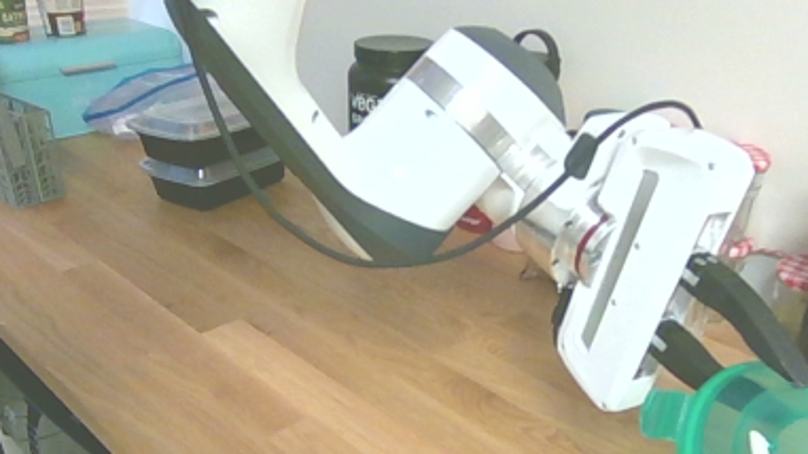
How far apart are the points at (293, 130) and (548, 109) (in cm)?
18.4
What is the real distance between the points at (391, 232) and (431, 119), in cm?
7.7
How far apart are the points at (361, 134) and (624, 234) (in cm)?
18.7
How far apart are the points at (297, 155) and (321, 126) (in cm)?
2.2
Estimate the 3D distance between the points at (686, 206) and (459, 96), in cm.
15.9
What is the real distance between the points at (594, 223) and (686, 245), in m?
0.069
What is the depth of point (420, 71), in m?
0.548
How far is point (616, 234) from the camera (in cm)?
55.3
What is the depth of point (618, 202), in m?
0.542
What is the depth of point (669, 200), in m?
0.507
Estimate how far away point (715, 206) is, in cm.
51.3
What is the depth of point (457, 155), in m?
0.542
